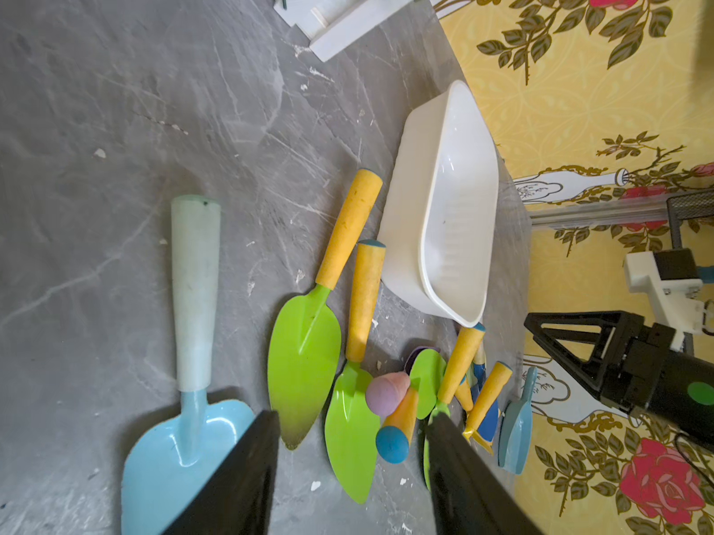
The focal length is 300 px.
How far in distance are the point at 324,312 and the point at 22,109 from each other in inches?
8.11

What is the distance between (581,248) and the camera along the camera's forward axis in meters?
0.809

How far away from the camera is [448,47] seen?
1.527 ft

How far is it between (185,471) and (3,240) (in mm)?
145

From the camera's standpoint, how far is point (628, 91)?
1.718 ft

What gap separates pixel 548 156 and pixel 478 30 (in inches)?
13.31

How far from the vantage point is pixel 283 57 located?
231mm

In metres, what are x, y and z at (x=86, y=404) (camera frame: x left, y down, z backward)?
(0.133, 0.063, -0.143)

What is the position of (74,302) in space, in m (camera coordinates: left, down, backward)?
(0.137, 0.016, -0.139)

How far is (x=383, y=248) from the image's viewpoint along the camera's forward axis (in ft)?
0.855

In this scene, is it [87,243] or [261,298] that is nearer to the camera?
[87,243]

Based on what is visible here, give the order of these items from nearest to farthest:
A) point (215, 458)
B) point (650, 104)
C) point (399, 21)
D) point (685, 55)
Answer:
point (215, 458)
point (399, 21)
point (685, 55)
point (650, 104)

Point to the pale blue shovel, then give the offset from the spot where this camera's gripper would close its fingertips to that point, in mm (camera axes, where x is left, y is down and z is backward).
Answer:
(194, 296), offset (87, -33, -67)

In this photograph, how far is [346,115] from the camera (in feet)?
0.936

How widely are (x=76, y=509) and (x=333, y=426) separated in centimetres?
16.7

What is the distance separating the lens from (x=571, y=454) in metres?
0.681

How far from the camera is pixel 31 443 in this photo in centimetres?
12.9

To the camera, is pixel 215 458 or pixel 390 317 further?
pixel 390 317
